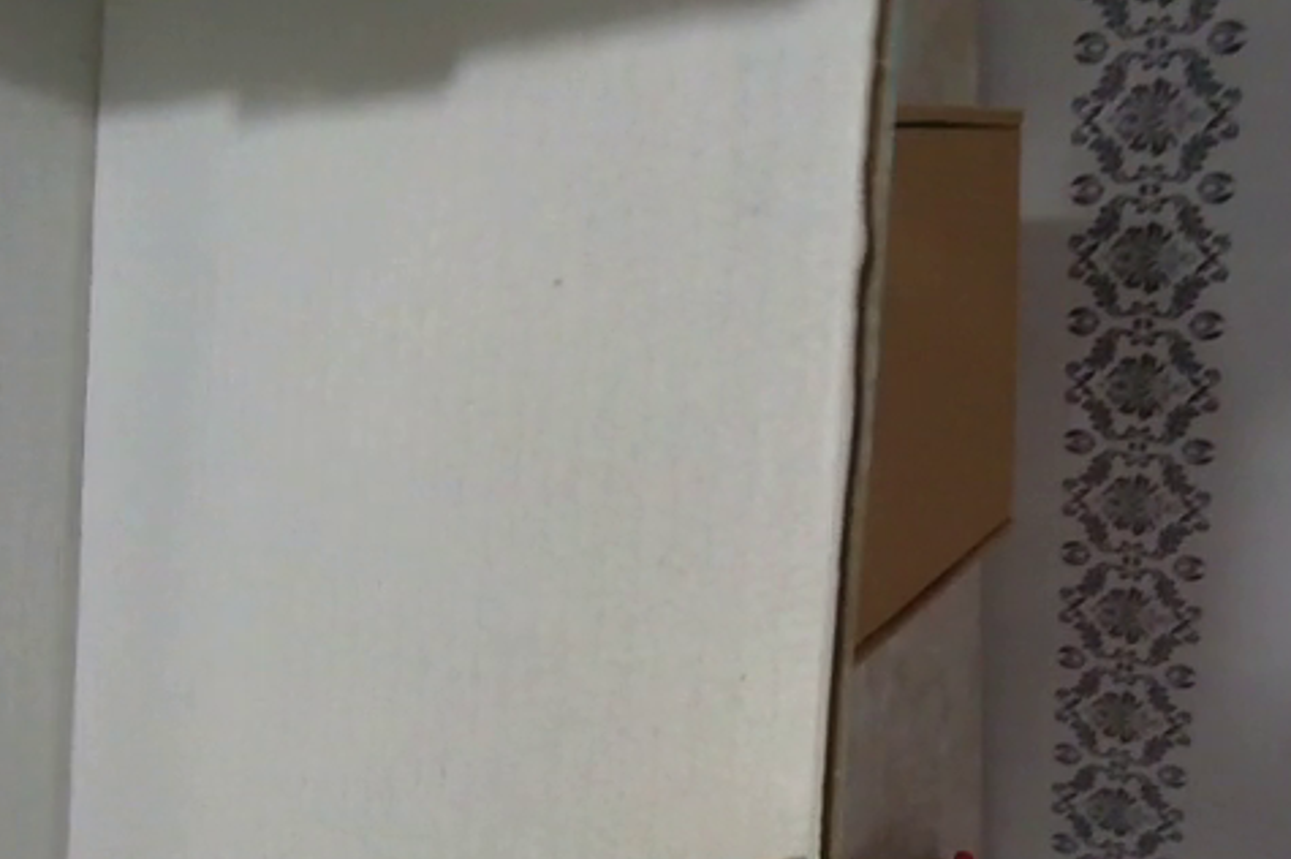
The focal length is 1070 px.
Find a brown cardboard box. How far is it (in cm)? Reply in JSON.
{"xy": [947, 324], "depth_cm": 33.0}
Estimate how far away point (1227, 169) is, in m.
0.454
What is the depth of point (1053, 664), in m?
0.573
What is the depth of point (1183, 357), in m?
0.488
